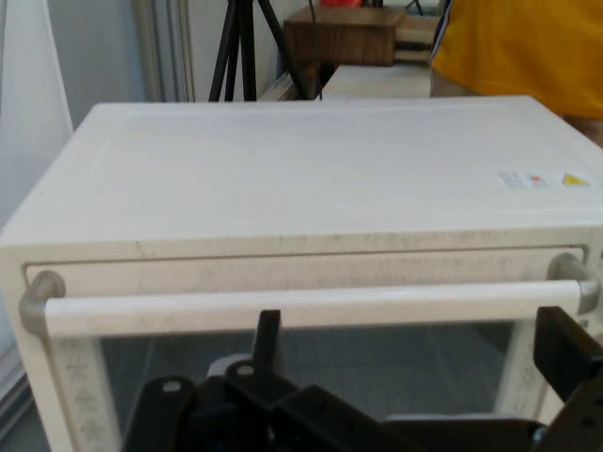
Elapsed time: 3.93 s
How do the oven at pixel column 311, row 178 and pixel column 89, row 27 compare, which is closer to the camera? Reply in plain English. In this photo, of the oven at pixel column 311, row 178 and pixel column 89, row 27, the one closer to the camera is the oven at pixel column 311, row 178.
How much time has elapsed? The elapsed time is 3.93 s.
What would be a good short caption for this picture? Gripper facing a white oven-like appliance
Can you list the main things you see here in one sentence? I can see a white appliance with a long handle and a glass door, black gripper parts, black tripod-like legs, a brown box-like object and someone in a yellow top.
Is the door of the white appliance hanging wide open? No, the door looks closed.
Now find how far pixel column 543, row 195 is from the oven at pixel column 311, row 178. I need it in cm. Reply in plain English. A straight line from the oven at pixel column 311, row 178 to pixel column 543, row 195 would be 18.2 centimeters long.
